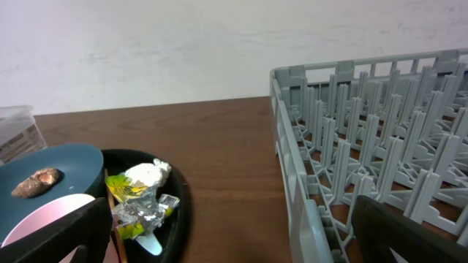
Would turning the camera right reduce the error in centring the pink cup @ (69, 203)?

no

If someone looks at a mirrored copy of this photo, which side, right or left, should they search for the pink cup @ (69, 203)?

right

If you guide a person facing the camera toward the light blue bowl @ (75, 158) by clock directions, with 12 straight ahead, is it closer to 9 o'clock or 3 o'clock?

3 o'clock

